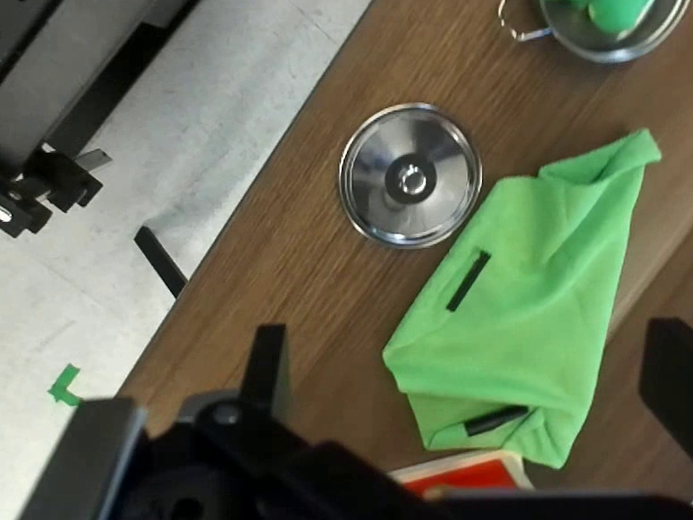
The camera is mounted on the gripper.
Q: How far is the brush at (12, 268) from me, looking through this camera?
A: Not in frame
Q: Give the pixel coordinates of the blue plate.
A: Can't see any blue plate
Q: Find the table. Give the pixel, then the depth in metres.
A: (287, 260), 0.458 m
Q: Depth of the spot at (460, 171) from the viewer?
A: 0.449 m
